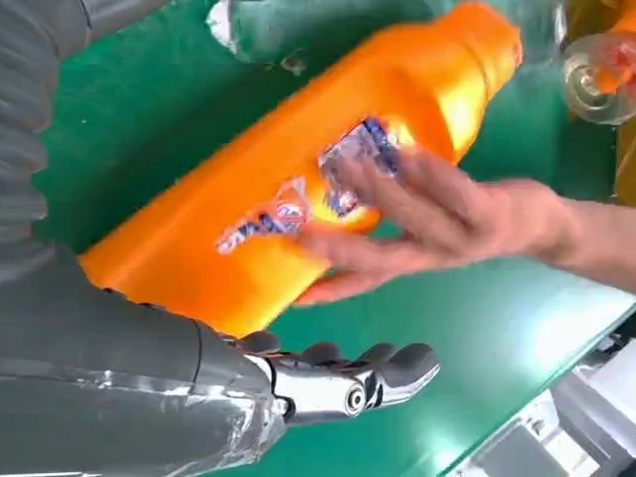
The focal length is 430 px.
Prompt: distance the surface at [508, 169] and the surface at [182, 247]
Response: Looks like 29.2 centimetres.

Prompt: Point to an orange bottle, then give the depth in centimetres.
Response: [308, 179], 20.2 centimetres

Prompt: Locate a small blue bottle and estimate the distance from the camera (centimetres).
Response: This photo doesn't show any small blue bottle.

